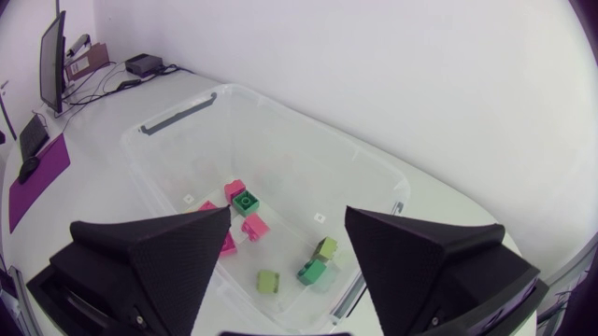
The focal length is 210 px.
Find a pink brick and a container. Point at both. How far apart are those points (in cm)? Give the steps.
Pink brick: at (254, 227), depth ~ 29.9 cm
Container: at (227, 136), depth ~ 33.5 cm
Gap in the image plane ~ 14.6 cm
Depth gap = 33.5 - 29.9 = 3.6 cm
Total distance = sqrt(gap in the image plane**2 + depth gap**2) = sqrt(14.6**2 + 3.6**2) = 15.0 cm
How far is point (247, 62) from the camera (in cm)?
58.8
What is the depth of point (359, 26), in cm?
37.6
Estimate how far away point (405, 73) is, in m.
0.383
